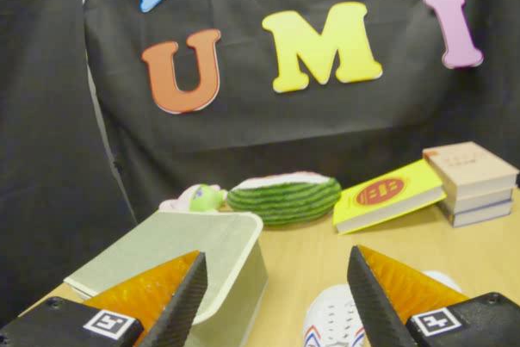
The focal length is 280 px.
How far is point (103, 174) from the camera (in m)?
1.032
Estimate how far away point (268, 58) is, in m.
0.899
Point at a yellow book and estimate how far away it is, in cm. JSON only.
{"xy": [408, 188], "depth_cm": 59.7}
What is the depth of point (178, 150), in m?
1.025
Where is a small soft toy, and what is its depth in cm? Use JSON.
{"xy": [289, 197], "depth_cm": 66.0}
